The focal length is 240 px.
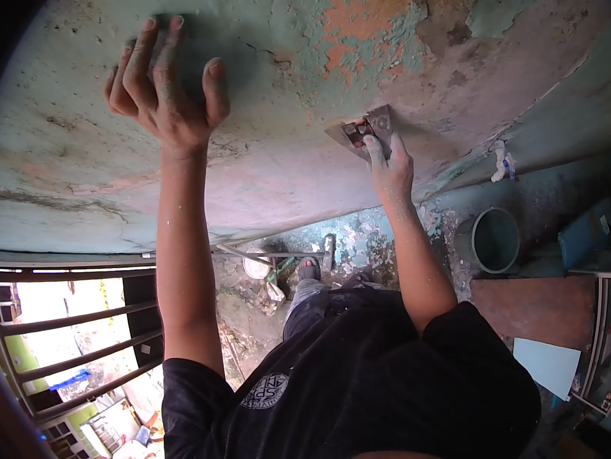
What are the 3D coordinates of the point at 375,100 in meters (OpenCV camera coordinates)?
(0.085, -0.163, 0.253)

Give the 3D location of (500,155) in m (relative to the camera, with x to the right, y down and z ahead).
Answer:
(0.479, -0.184, 0.412)

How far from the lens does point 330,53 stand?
0.544 feet

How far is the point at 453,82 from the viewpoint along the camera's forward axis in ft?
0.683

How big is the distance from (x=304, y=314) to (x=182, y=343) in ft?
1.207

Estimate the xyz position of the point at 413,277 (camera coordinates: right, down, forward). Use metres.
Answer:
(0.174, 0.079, 0.348)

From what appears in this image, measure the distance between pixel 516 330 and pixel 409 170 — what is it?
56.44 inches

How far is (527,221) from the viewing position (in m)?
1.176

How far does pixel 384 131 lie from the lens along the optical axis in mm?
302

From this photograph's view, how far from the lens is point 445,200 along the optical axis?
1300 mm

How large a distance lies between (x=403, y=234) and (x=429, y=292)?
109mm

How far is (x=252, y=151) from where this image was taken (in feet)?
1.119

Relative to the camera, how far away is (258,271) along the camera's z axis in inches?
55.55

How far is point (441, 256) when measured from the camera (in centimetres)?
129.7

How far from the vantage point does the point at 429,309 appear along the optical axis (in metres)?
0.342

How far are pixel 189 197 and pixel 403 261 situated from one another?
0.330 m
